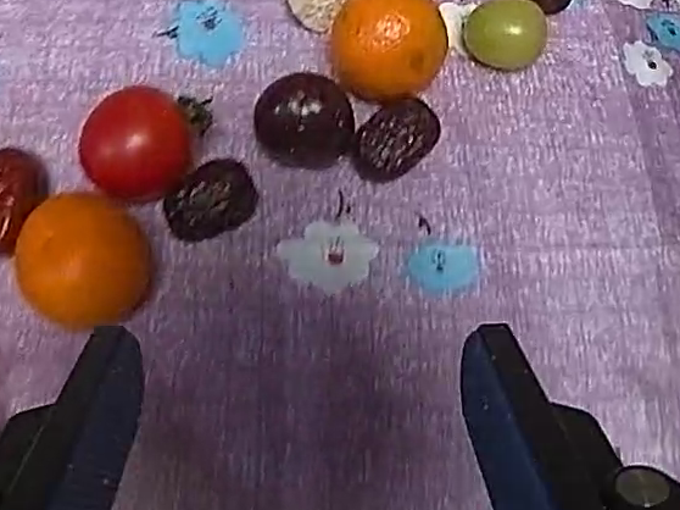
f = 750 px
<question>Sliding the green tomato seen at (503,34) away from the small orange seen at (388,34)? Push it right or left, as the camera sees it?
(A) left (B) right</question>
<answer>(B) right</answer>
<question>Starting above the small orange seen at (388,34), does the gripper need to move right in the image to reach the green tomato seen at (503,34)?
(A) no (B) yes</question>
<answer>(B) yes</answer>
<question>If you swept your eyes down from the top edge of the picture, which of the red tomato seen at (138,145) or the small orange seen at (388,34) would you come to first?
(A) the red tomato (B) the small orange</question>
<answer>(B) the small orange</answer>
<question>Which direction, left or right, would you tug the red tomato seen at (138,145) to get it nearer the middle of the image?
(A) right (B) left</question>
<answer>(A) right</answer>
